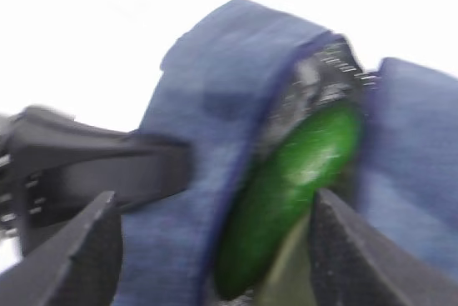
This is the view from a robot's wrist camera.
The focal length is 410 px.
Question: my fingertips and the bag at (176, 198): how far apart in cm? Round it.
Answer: ~5 centimetres

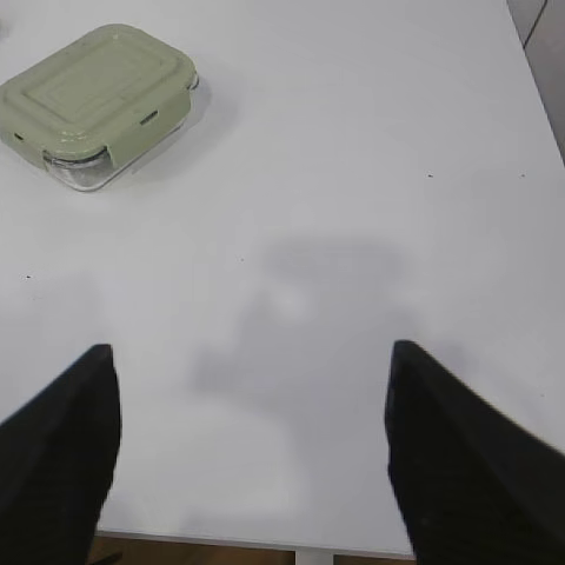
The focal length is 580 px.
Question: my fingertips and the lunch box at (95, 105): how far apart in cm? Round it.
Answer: ~34 centimetres

